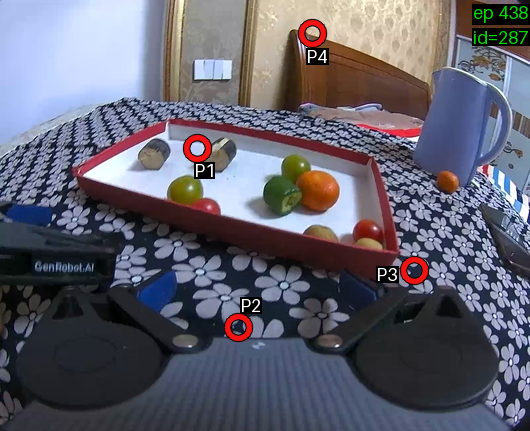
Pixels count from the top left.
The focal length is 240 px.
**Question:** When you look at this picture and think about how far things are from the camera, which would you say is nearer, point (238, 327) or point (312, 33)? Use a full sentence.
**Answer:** Looking at point (238, 327) and point (312, 33), what sits nearer the lens is point (238, 327).

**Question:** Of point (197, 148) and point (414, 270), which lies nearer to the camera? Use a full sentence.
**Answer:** Checking point (197, 148) against point (414, 270), the one with less depth is point (414, 270).

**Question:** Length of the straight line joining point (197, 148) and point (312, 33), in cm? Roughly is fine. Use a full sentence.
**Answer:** The estimated distance from point (312, 33) to point (197, 148) is 125 cm.

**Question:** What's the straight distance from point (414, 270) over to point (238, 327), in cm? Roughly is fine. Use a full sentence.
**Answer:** From point (414, 270) to point (238, 327) it is 16 cm.

